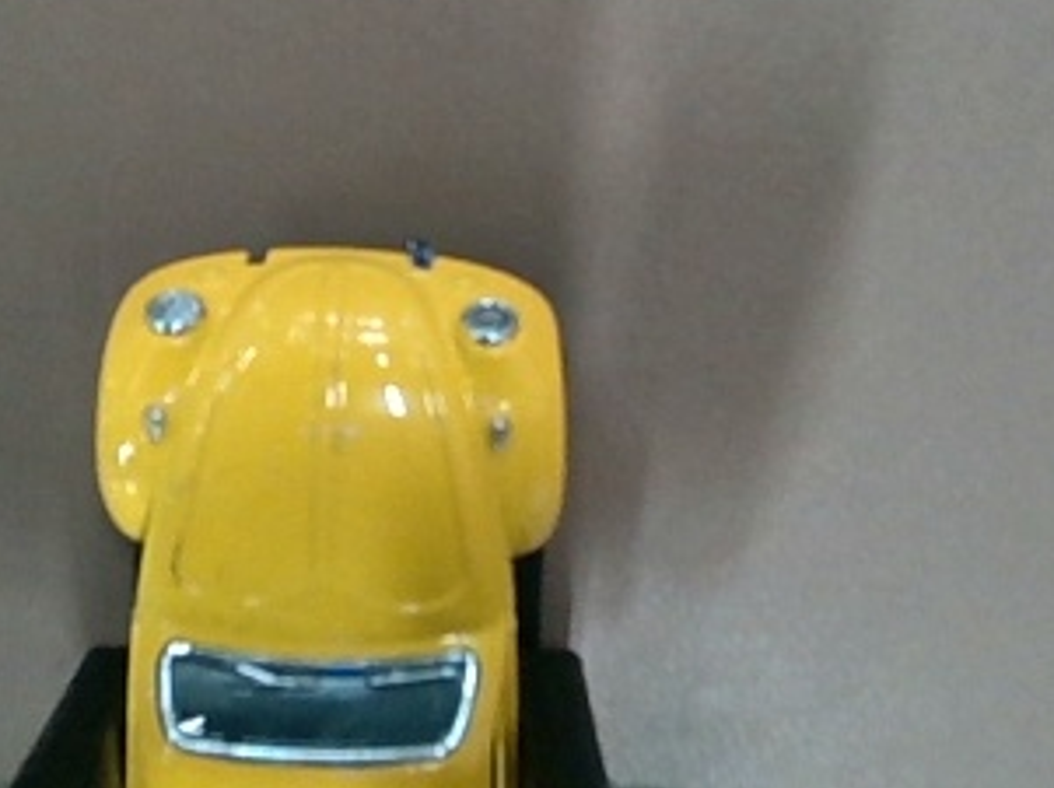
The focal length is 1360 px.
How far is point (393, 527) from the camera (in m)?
0.126
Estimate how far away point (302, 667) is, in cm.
12.4
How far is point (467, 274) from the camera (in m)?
0.135
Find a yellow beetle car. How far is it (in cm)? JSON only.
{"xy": [330, 436], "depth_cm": 12.7}
